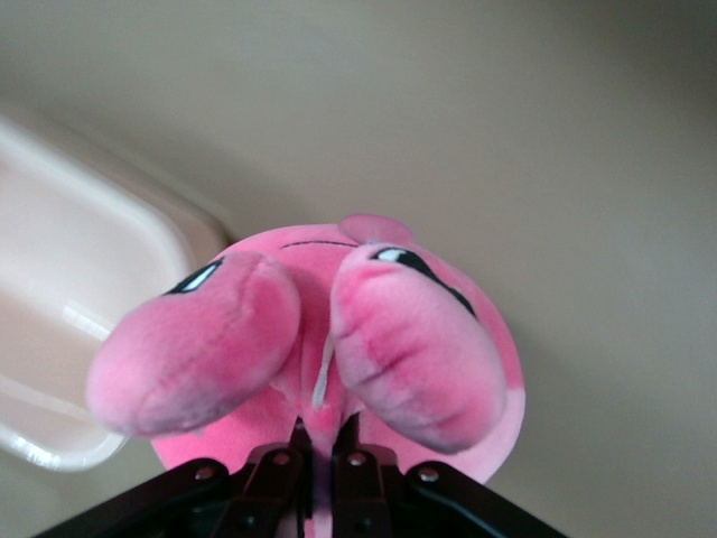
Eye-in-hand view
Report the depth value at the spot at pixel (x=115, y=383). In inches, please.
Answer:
3.8in
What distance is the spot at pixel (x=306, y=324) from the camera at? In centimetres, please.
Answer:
13.9cm
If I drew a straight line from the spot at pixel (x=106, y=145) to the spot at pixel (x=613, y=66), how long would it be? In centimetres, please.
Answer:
48.8cm
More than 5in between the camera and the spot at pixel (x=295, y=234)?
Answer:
yes
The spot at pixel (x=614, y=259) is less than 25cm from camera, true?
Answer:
no
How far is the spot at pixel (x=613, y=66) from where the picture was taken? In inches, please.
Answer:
15.1in
